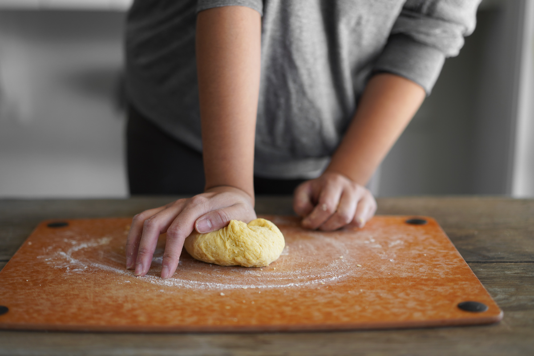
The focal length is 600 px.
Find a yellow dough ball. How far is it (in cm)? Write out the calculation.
Pixel: (238, 244)
Edges: (186, 248), (284, 241)
Size in pixels = sqrt((284 - 186)^2 + (248 - 241)^2) = 98 px
Actual size ≈ 11.5 cm
Distance from the camera = focal length * actual size / size in pixels = 600 * 11.5 / 98 = 70.4 cm
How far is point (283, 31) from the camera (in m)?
0.908
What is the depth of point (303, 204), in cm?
85.7
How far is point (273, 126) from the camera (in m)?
1.010
